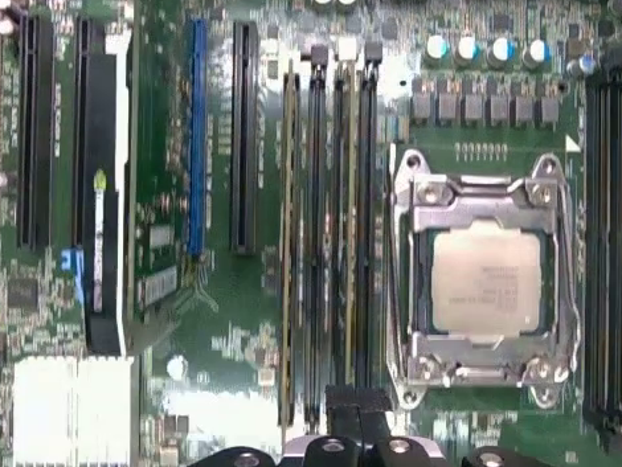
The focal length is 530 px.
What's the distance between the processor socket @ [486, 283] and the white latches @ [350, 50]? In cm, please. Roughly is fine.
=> 10 cm.
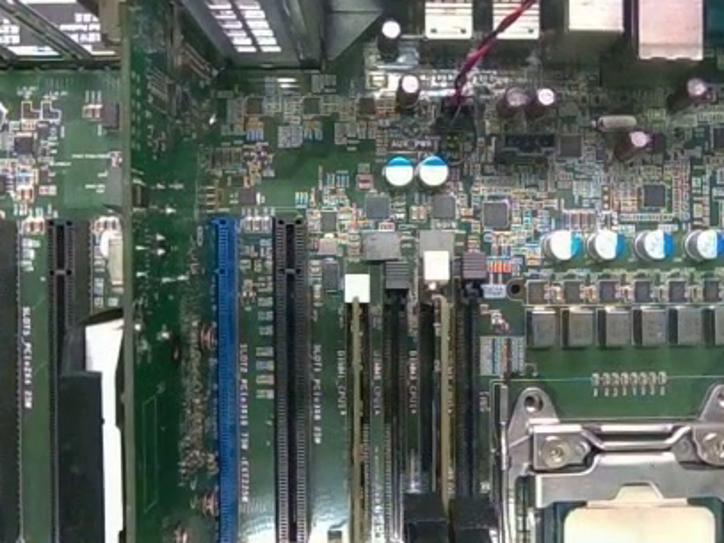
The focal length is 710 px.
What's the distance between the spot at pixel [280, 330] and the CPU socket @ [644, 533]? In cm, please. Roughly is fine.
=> 12 cm.
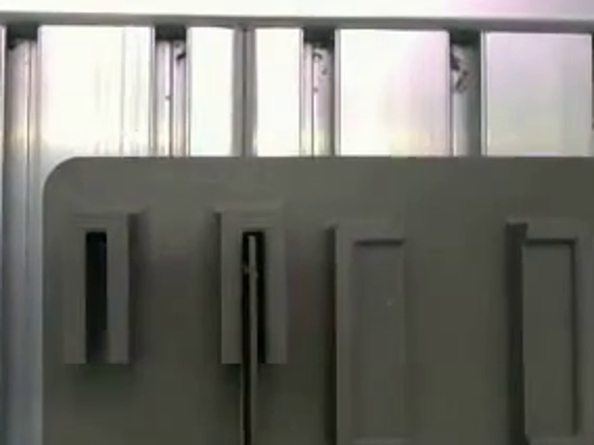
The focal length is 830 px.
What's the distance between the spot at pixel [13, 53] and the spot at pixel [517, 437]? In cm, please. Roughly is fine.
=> 17 cm.
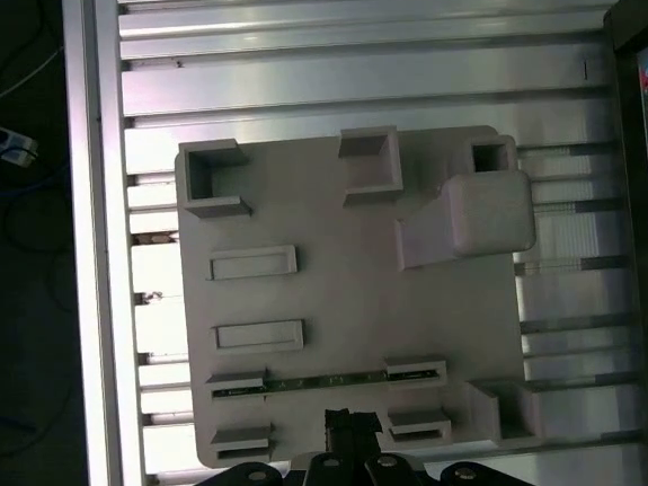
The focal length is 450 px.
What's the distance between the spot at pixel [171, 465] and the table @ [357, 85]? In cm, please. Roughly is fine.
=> 28 cm.
